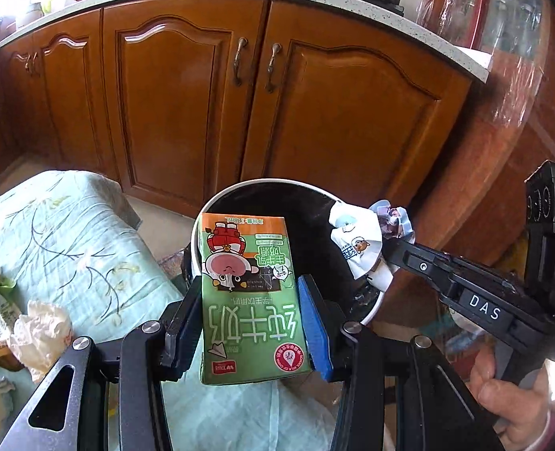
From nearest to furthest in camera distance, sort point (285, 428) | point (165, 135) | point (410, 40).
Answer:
point (285, 428) < point (410, 40) < point (165, 135)

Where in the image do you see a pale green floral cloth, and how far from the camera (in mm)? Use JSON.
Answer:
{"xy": [63, 236], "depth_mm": 197}

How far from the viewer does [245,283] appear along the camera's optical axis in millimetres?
111

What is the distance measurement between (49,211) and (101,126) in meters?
0.574

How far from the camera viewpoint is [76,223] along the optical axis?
8.27 inches

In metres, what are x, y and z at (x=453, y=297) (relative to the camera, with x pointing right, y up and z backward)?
(0.099, -0.040, -0.107)

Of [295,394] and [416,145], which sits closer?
[295,394]

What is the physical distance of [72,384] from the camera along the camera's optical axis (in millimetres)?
41

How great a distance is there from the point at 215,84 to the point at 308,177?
316 mm

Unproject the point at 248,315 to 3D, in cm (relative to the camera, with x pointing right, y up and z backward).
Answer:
(-1.2, -3.9, -10.3)

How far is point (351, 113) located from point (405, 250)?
0.404 metres

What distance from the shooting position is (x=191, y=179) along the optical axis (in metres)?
0.684

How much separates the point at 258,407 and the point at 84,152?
991mm

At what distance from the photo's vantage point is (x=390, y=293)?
0.681 meters

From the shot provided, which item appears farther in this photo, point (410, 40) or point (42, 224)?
point (410, 40)

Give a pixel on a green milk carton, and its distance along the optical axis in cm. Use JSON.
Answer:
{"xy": [249, 300], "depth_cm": 10.7}

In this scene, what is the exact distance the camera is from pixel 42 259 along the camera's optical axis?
6.70 inches

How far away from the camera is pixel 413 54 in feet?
1.110

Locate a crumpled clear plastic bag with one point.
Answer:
(43, 332)

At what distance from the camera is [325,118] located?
0.489 m

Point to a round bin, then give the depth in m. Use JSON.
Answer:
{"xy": [223, 196], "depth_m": 0.260}
